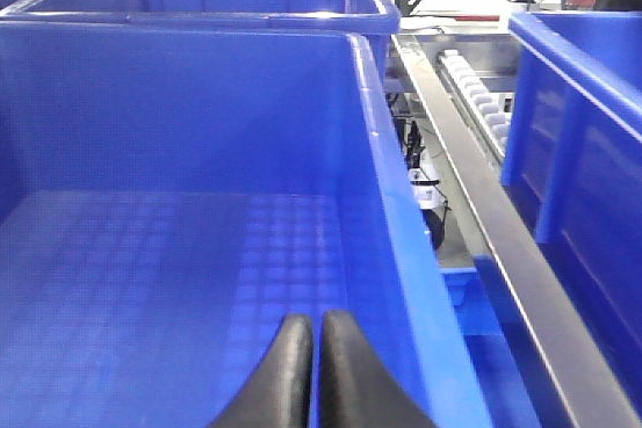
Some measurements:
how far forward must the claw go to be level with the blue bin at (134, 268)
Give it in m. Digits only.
0.311
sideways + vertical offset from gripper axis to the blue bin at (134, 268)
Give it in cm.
left 14.3 and down 14.3
